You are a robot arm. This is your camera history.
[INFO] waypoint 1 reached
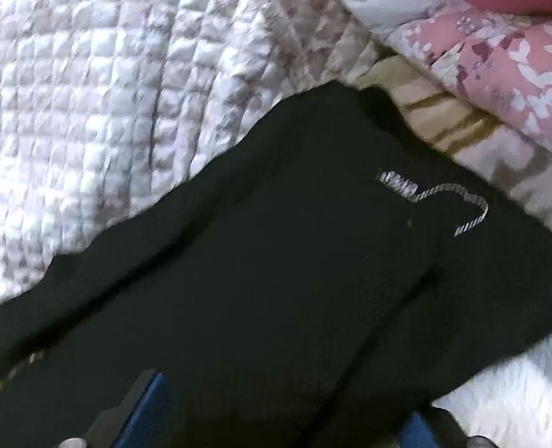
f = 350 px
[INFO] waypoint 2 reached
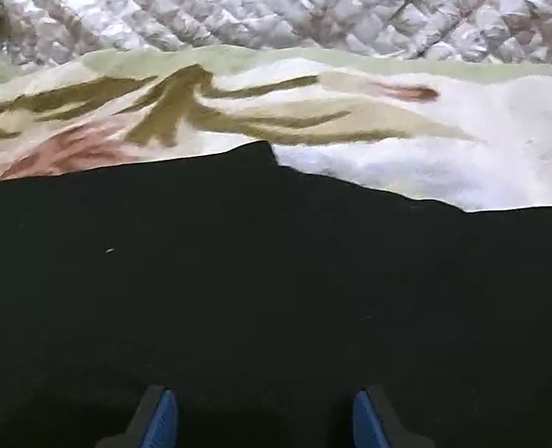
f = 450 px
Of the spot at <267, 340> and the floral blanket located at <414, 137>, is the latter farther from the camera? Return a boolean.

True

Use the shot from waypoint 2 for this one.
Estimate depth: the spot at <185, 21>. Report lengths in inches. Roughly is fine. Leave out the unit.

19

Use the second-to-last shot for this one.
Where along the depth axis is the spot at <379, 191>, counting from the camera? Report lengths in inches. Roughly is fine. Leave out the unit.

7

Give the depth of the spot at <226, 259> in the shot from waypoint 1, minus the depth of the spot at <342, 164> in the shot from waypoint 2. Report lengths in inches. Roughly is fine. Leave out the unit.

-2

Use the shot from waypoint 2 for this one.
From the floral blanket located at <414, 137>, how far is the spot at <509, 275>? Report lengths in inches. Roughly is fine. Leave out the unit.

5

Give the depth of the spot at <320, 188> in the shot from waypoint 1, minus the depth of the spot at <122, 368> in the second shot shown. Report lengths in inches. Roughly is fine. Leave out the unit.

2

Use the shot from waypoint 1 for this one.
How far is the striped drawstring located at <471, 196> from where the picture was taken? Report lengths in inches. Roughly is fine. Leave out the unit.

5

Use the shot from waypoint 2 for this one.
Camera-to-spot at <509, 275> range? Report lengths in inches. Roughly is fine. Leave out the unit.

6

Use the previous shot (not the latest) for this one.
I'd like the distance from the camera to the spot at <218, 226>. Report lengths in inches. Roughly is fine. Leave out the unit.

9

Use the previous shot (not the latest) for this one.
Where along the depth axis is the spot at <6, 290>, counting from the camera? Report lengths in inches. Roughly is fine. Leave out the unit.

17

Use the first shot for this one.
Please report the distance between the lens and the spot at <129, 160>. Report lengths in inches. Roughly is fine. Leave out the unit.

15

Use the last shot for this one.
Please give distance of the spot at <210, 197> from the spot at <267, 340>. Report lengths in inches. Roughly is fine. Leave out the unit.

4

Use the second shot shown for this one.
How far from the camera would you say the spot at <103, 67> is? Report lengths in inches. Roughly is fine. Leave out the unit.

18

